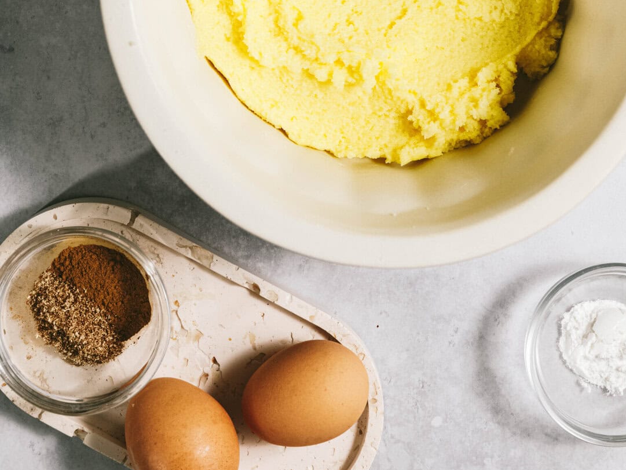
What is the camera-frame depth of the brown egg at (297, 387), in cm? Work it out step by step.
Edge pixels: (242, 395), (368, 395)
True size across the view ≈ 5.1 cm
Size in the image = 368 - 242 = 126 px
Focal length ≈ 1760 px
Distance from the camera = focal length · true size / size in the image = 1760 · 5.1 / 126 = 71.2 cm
